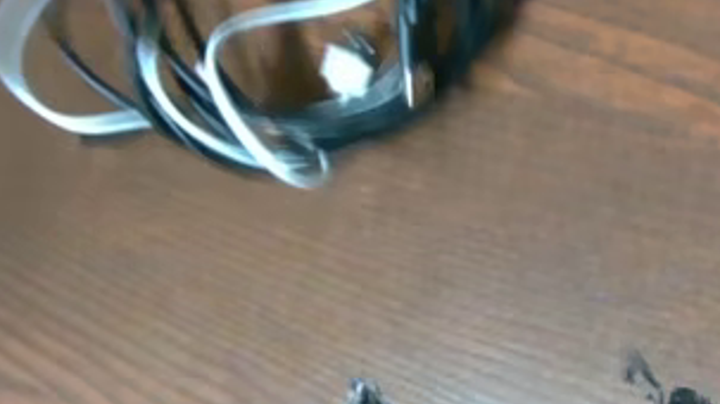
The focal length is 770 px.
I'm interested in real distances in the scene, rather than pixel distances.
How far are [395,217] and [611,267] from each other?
0.290ft

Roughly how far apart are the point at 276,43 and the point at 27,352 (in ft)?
0.599

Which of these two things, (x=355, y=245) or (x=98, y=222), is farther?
(x=98, y=222)

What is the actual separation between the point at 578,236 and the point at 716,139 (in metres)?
0.059

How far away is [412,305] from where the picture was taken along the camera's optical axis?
296 millimetres

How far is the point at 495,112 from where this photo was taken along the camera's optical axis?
0.968ft

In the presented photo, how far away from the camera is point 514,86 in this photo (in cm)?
29.3

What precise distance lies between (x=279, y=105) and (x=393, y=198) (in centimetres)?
7.2

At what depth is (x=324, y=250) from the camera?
320 millimetres

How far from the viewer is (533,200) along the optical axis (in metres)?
0.280

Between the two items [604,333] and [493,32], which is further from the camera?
[493,32]

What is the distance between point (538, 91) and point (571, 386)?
0.110 m

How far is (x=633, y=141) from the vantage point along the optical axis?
10.46 inches

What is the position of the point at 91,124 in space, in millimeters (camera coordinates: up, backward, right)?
(37, -396, -125)

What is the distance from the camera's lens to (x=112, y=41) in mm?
404

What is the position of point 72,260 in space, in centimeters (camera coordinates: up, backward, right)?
(-2.7, -38.6, -12.9)

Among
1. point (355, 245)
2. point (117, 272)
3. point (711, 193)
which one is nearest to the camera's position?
point (711, 193)

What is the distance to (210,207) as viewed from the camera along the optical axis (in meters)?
0.353

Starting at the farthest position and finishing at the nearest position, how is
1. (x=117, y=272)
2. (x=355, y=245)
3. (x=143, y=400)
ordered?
(x=117, y=272)
(x=143, y=400)
(x=355, y=245)

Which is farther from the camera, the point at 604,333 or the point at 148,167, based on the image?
the point at 148,167

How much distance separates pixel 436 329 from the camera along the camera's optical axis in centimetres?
28.9

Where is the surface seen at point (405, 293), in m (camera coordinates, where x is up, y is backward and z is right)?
(-0.035, -0.298, 0.018)
